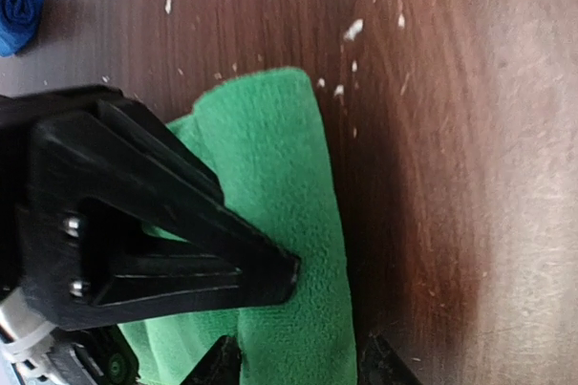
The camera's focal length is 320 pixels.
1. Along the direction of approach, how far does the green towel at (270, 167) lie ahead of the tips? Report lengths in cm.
approximately 1.5 centimeters
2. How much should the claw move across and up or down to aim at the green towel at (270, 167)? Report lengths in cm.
left 0.8 centimeters and up 5.7 centimeters
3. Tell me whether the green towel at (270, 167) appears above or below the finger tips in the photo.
above
